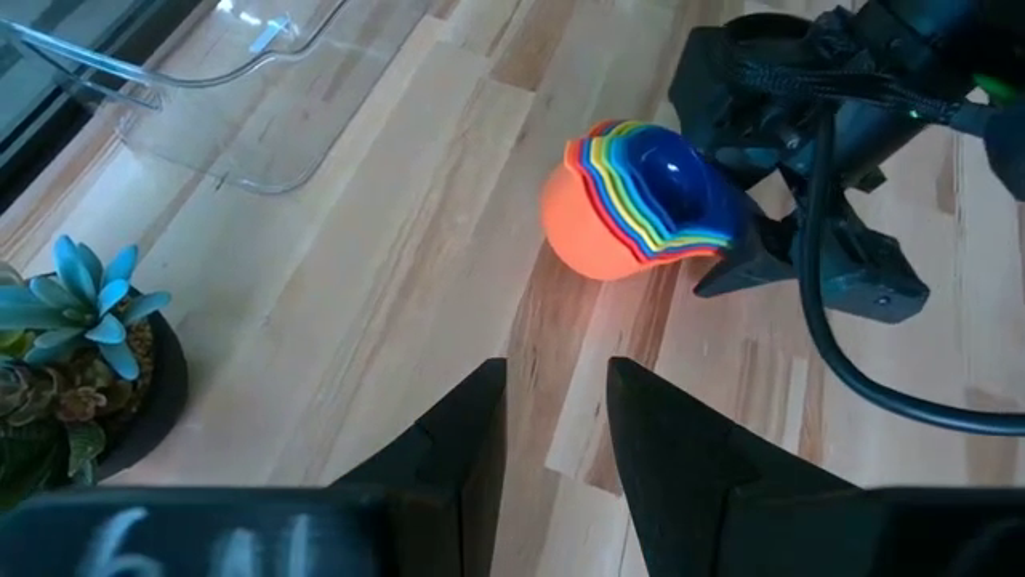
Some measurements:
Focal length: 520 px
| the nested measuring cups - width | 10 cm |
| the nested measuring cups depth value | 25 cm |
